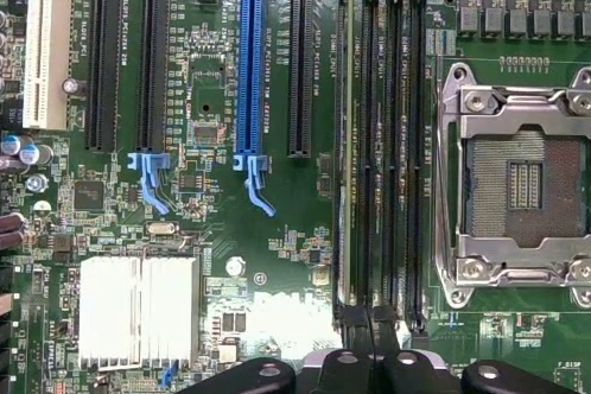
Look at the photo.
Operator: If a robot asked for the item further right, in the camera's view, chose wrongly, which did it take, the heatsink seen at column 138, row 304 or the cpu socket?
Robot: The heatsink
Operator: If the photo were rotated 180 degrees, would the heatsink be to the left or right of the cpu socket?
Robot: Right
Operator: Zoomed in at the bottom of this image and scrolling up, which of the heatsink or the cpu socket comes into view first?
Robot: The heatsink
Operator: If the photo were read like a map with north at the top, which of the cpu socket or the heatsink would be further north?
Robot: The cpu socket
